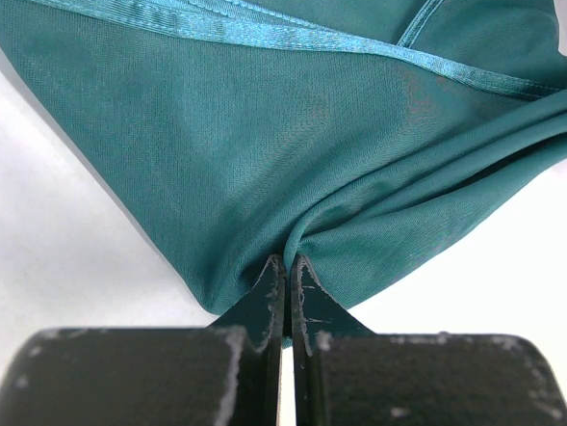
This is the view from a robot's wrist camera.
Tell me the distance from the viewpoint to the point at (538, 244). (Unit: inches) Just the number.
8.8
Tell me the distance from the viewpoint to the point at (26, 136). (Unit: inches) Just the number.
5.0
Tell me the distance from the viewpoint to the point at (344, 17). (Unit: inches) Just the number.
6.3
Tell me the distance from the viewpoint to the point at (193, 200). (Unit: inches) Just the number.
5.7
